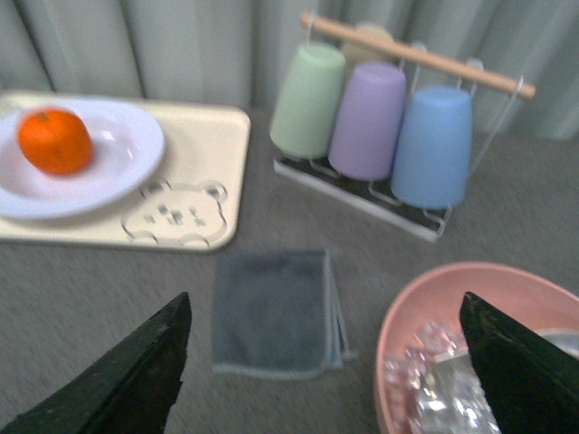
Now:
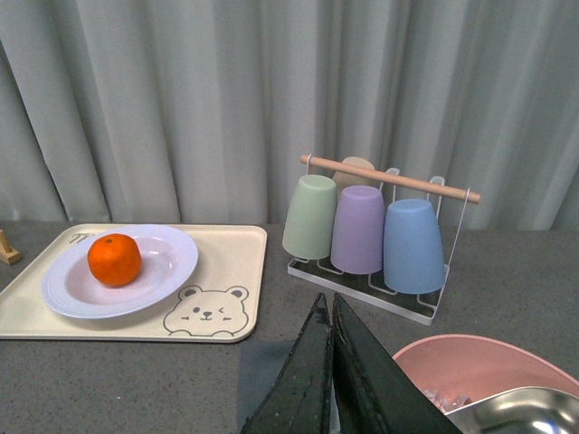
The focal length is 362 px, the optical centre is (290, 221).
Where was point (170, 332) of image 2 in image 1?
[131, 236]
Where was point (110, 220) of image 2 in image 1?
[51, 88]
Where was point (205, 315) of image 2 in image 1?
[174, 217]
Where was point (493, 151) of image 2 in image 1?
[540, 33]
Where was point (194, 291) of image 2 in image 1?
[160, 187]
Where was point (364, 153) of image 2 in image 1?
[380, 23]
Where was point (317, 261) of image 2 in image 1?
[311, 158]
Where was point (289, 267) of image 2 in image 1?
[276, 163]
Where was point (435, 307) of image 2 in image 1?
[442, 221]
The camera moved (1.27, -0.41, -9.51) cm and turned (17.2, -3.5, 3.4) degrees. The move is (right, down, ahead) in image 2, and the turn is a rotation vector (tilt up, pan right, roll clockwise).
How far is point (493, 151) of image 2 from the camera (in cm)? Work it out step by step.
Same point in image 1: (540, 33)
Lens distortion: small
Without the rotation = (540, 33) rotated by (-17.2, 3.5, -3.4) degrees = (537, 137)
Shift in x = 537 - 493 = 44 px
Pixels from centre = 537 - 290 = 247 px
Depth = (focal length · move right - pixels from centre · move ahead) / shift = (362 · 1.27 - 247 · (-9.51)) / 44 = (459.74 - (-2348.97)) / 44 = 2808.71 / 44 = 63.8 cm
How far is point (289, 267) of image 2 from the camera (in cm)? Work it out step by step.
Same point in image 1: (276, 163)
Lens distortion: small
Without the rotation = (276, 163) rotated by (-17.2, 3.5, -3.4) degrees = (298, 273)
Shift in x = 298 - 289 = 9 px, too small to triangulate
Depth by eye ≈ 58.9 cm
